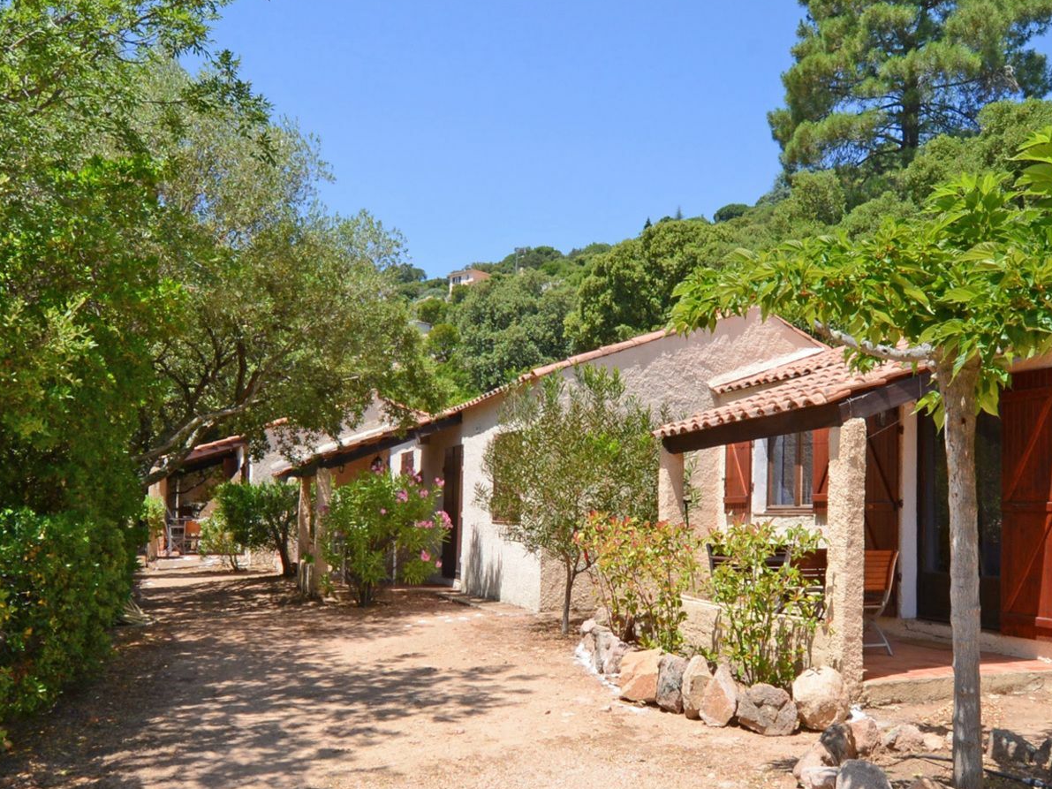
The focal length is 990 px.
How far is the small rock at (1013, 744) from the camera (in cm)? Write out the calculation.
Opposite edges: (988, 749), (1038, 749)
Real span ≈ 29.7 cm
Span in pixels = 1038 - 988 = 50 px
Depth = focal length * real span / span in pixels = 990 * 29.7 / 50 = 588.1 cm
